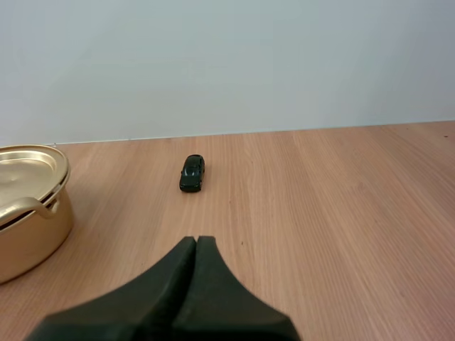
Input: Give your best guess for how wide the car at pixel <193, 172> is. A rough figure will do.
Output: Probably around 0.03 meters.
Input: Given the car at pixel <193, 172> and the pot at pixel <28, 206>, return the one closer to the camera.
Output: The pot sits closer.
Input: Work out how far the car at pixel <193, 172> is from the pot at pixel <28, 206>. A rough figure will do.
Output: Best guess: 0.19 meters.
